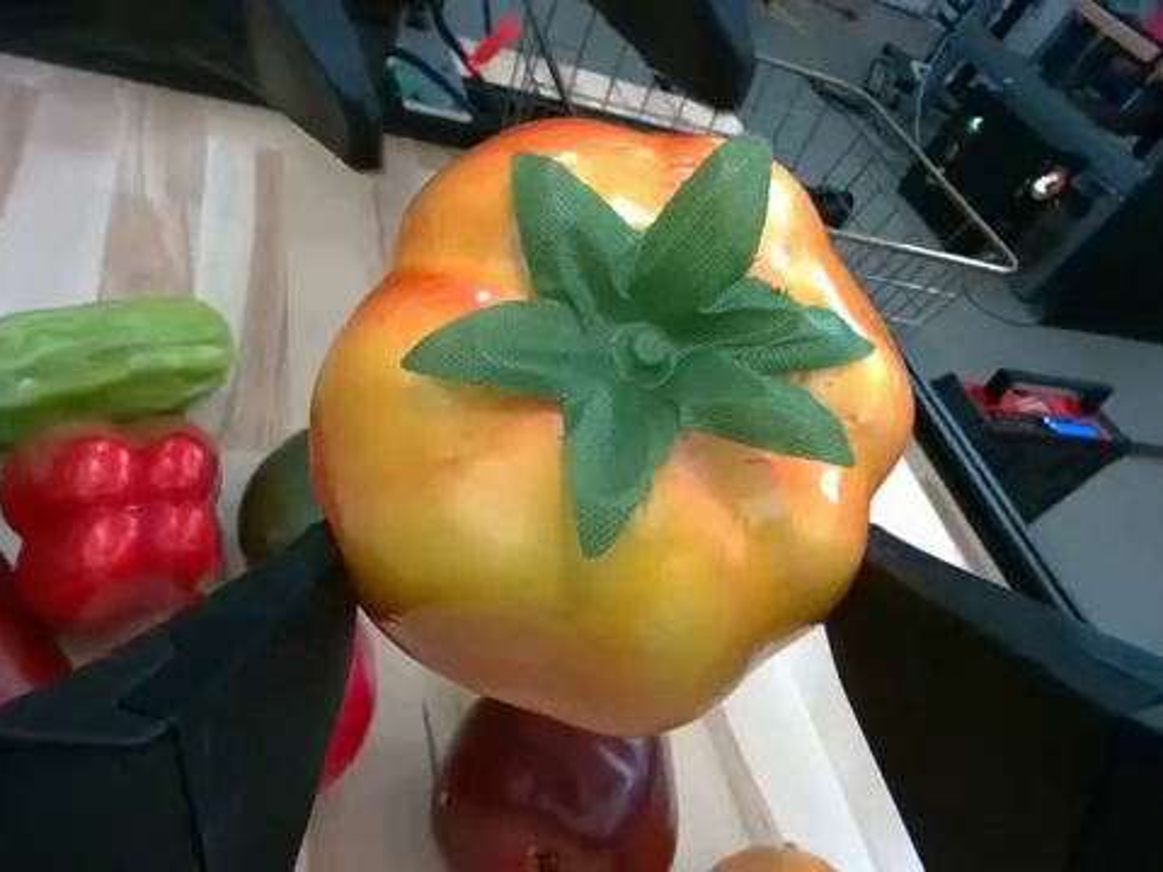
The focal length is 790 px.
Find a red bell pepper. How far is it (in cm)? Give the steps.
Pixel: (110, 485)
Opposite edges: (106, 421), (113, 625)
Size in pixels = sqrt((113 - 106)^2 + (625 - 421)^2) = 204 px
Physical size: about 6.1 cm
Depth = focal length * physical size / size in pixels = 790 * 6.1 / 204 = 23.6 cm
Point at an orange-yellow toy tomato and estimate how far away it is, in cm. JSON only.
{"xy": [611, 400], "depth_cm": 8.1}
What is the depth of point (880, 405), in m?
0.090
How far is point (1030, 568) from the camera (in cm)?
45.2
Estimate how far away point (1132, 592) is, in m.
2.026
